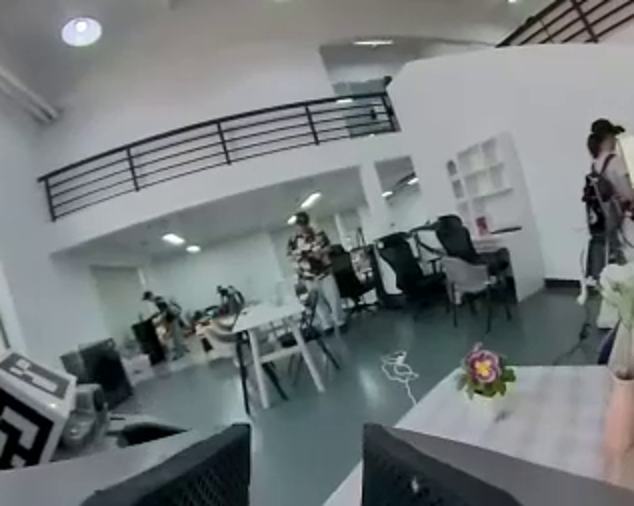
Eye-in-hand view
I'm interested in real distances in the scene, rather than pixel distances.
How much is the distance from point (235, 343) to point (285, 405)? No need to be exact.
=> 68 centimeters
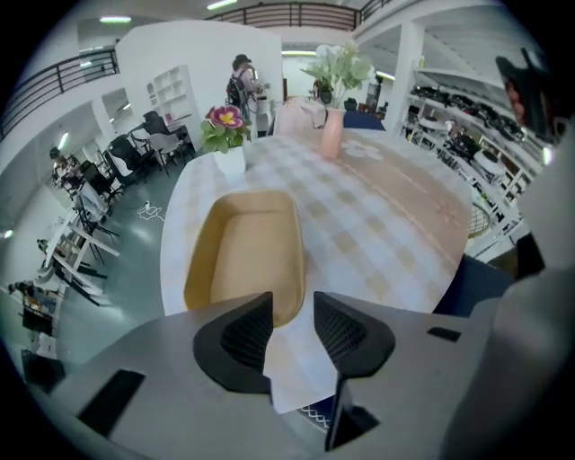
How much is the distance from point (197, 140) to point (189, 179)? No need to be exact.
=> 324 centimeters
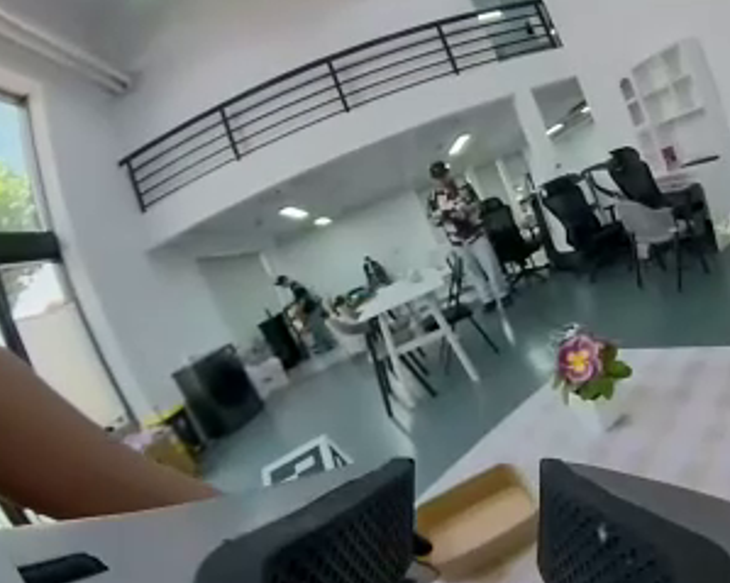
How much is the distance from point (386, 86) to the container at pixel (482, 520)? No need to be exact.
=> 495 centimeters
